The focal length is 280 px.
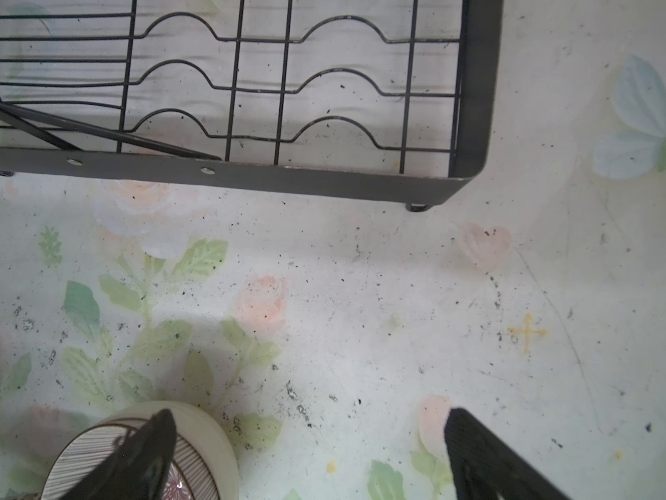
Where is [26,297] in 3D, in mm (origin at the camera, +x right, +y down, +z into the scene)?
(-277, 39, 228)

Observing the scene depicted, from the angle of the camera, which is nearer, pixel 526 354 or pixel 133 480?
pixel 133 480

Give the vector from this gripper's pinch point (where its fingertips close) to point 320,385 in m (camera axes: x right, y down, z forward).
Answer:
(-0.002, 0.044, 0.122)

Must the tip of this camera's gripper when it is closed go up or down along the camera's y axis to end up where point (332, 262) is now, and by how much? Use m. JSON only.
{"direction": "up", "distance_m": 0.045}

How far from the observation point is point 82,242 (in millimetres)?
230

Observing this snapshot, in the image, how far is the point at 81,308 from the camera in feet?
0.74

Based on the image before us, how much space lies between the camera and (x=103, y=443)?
144mm

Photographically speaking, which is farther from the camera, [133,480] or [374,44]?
[374,44]

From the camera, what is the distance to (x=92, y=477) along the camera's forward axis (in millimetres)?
59

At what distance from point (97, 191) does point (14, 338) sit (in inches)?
5.76

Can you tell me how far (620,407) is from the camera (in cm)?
20.5

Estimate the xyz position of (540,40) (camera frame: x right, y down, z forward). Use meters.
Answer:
(0.152, -0.143, 0.227)

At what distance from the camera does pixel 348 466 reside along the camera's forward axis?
20.7cm

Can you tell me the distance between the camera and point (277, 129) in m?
0.22

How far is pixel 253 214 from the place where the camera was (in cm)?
22.5

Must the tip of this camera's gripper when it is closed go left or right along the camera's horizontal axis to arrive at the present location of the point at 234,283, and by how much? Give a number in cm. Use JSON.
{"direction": "left", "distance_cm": 7.2}

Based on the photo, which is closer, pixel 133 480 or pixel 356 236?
pixel 133 480

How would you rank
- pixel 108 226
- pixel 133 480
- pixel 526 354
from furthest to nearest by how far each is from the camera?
pixel 108 226 → pixel 526 354 → pixel 133 480

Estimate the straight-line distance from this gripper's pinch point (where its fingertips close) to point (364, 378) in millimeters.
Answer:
130

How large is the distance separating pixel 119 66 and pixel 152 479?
0.30 metres

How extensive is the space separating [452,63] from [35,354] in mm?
415

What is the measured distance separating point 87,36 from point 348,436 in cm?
38.6

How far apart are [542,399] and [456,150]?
17.5 centimetres

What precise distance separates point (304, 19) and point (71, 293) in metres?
0.29

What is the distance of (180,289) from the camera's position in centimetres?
22.3

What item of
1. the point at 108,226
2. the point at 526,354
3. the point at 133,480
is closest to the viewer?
the point at 133,480

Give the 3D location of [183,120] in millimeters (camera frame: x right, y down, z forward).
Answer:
(-126, -100, 229)
